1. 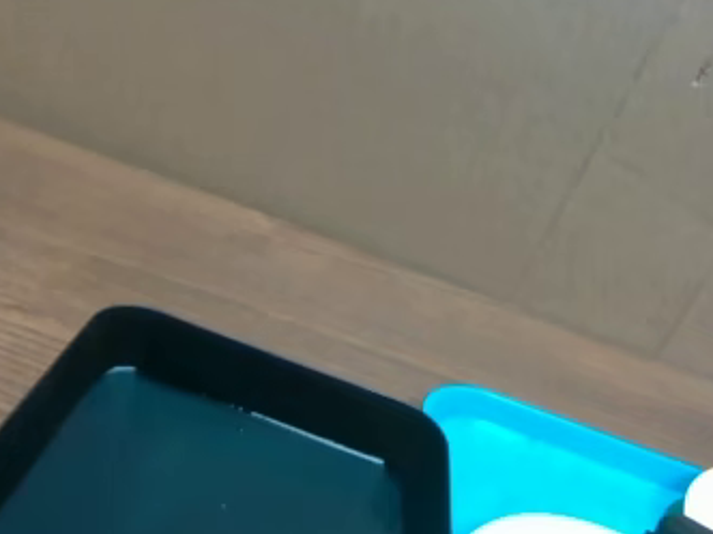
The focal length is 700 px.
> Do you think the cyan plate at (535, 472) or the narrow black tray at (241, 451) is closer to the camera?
the narrow black tray
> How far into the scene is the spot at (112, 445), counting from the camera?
31.3 cm
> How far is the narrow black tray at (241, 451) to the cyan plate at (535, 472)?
18.6 cm
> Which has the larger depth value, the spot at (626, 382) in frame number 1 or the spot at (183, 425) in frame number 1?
the spot at (626, 382) in frame number 1
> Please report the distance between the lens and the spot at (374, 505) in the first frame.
34.2 cm
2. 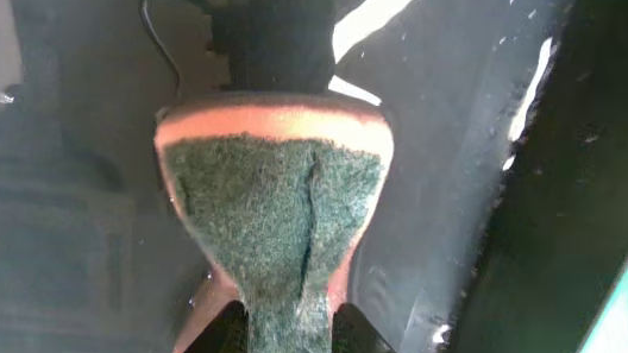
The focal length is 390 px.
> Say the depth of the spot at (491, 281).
11.5 cm
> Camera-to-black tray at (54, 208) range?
10.3 cm
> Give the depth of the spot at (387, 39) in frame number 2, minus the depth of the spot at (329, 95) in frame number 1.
-49.6 cm
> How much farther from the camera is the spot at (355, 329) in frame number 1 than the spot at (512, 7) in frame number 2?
40.7 cm
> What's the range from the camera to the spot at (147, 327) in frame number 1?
35.0 cm
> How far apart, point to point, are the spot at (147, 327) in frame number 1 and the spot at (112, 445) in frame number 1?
6.4 cm
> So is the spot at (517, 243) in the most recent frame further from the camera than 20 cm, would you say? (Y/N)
N
